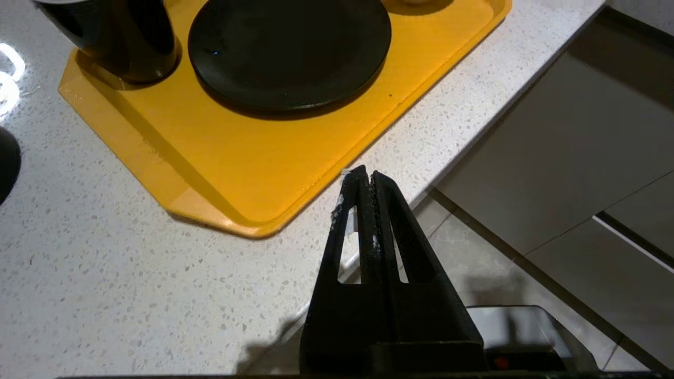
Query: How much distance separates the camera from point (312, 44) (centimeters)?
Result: 36.0 centimeters
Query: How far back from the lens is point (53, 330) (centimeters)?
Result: 25.2 centimeters
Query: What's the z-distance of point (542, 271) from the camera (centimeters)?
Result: 111.7 centimeters
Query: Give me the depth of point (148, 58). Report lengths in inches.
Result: 12.8 inches
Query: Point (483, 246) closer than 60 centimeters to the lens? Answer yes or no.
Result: no
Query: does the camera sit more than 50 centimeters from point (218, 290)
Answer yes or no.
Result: no
